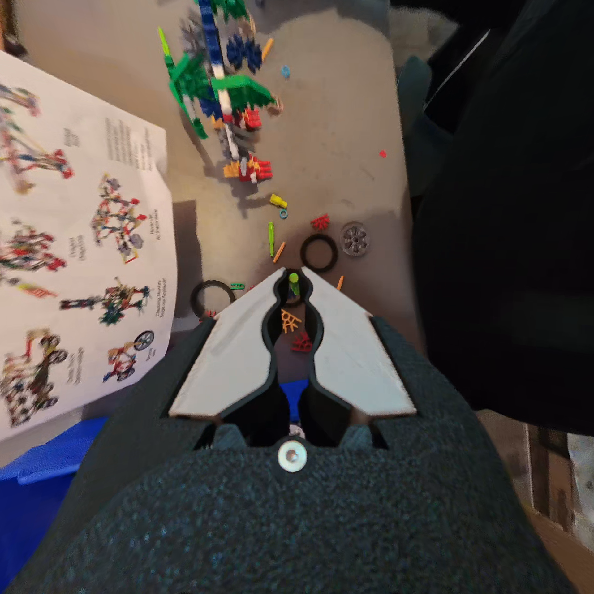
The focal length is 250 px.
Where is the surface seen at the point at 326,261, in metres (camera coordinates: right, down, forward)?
(0.035, -0.042, 0.294)

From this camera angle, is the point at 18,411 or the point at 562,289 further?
the point at 562,289

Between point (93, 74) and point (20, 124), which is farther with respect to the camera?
point (93, 74)

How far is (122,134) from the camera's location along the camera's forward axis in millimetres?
158

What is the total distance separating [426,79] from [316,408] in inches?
38.13

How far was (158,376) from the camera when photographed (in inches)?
2.86

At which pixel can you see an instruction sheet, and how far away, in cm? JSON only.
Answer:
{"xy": [80, 225], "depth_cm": 13.6}

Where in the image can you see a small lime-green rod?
[293, 280]

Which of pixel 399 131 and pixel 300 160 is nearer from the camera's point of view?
pixel 300 160

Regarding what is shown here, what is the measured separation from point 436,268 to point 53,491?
40.5 cm

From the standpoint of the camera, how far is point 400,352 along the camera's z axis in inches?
3.18

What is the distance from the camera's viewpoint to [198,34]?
14.4 cm

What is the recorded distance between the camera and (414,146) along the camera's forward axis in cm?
81.8

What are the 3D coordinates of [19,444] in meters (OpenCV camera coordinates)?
(-0.252, 0.134, 0.226)

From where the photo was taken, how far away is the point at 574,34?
0.159m

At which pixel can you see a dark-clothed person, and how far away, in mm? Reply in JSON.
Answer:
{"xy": [514, 208], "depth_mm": 197}

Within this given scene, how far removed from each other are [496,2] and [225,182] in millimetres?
341

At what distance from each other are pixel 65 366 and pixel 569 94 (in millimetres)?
347

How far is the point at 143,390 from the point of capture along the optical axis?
6.9 centimetres

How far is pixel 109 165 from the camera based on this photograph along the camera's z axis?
15.0 cm
